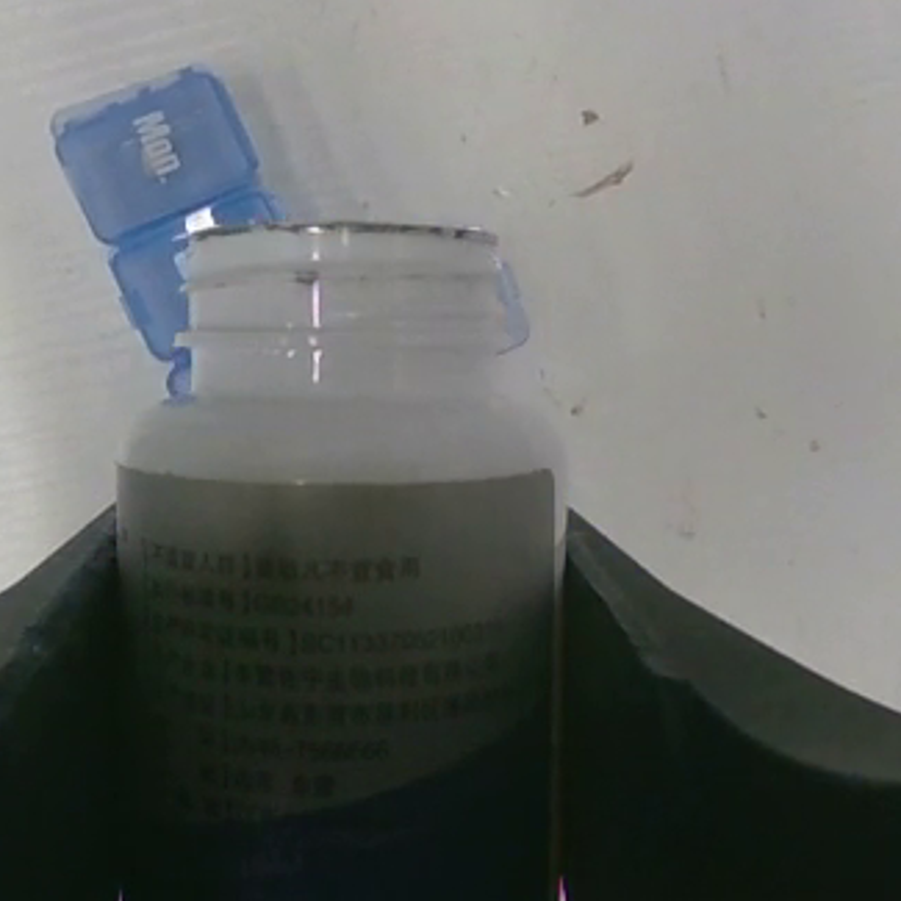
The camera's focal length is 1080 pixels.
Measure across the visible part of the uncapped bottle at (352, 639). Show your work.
Physical size ≈ 4.5 cm
Edges: (126, 639), (558, 639)
Size in pixels = 558 - 126 = 432 px
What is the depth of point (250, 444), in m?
0.10
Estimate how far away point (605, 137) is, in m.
0.27
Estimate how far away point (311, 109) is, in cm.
26.1
